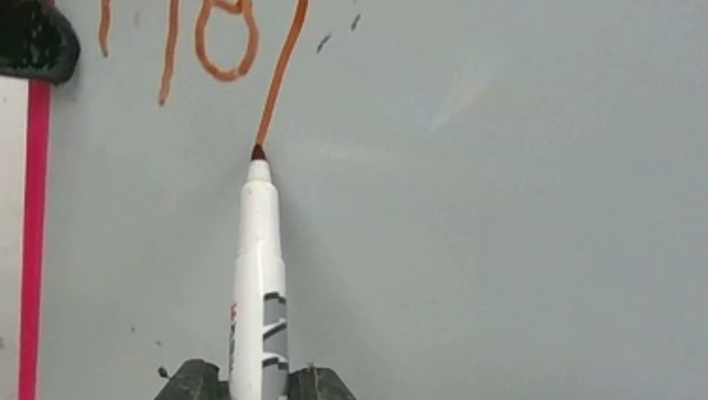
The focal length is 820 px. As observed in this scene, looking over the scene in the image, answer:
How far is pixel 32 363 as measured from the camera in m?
0.234

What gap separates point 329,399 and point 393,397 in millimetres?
79

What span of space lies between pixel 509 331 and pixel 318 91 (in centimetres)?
6.5

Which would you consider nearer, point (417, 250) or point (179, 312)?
point (417, 250)

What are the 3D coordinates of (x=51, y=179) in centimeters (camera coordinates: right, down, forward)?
(-7.8, -0.5, 20.6)

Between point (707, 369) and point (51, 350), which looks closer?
point (707, 369)

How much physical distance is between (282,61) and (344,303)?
56 mm

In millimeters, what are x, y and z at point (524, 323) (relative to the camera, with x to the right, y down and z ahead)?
(35, 26, 174)

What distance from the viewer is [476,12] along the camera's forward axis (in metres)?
0.156

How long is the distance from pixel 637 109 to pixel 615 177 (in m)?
0.013

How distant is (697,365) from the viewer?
163 millimetres

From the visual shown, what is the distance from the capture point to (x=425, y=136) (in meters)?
0.168

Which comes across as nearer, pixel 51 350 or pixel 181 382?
pixel 181 382

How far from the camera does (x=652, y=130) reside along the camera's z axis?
0.152 metres

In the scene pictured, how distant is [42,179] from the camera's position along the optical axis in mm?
207

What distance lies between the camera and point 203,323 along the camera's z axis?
0.205 meters

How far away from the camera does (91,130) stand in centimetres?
19.7

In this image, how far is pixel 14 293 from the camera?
14.15 inches

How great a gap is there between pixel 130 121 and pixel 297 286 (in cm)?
5.6

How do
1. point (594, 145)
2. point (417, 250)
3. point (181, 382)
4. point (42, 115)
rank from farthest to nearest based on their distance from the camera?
point (42, 115) > point (417, 250) > point (594, 145) > point (181, 382)

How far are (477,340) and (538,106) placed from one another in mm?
53

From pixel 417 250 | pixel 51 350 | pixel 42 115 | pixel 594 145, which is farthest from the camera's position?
pixel 51 350

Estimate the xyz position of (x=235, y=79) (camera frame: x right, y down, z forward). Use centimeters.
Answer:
(-2.6, -2.6, 17.9)
